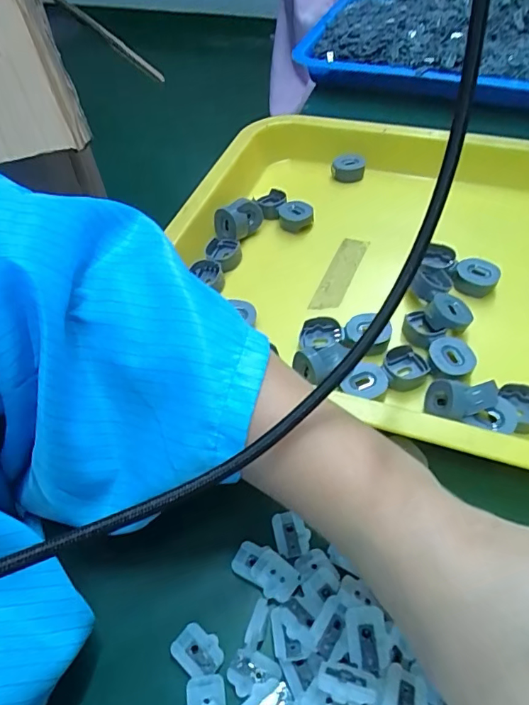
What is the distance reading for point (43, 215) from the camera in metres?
0.19

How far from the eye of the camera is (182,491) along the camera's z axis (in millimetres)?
156

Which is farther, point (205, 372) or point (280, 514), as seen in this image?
point (280, 514)

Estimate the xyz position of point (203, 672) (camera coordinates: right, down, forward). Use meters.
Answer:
(-0.026, 0.136, 0.203)

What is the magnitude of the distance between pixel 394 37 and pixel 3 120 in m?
0.47

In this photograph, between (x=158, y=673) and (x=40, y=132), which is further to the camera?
(x=40, y=132)

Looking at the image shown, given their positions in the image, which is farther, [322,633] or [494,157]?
[494,157]

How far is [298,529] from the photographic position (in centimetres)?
23.8

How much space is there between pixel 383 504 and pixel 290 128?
14.90 inches

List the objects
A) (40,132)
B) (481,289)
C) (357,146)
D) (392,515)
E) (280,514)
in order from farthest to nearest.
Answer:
1. (40,132)
2. (357,146)
3. (481,289)
4. (280,514)
5. (392,515)

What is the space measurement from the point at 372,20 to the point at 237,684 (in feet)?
2.09

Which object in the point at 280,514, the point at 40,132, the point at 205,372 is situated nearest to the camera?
the point at 205,372

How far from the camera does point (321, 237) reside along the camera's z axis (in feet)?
1.24

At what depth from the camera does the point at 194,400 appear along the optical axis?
0.19 m

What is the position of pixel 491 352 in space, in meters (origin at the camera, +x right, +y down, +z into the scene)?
(0.141, 0.000, 0.297)

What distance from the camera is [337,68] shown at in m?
0.52

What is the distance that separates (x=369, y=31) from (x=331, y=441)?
52.7 cm

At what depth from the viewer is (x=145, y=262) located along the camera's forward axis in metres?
0.22

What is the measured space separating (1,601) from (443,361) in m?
0.24

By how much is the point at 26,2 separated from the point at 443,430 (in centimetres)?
65.6

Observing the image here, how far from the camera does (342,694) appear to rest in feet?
0.57

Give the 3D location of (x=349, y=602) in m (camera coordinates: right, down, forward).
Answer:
(0.036, 0.105, 0.200)

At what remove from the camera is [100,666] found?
21.2cm
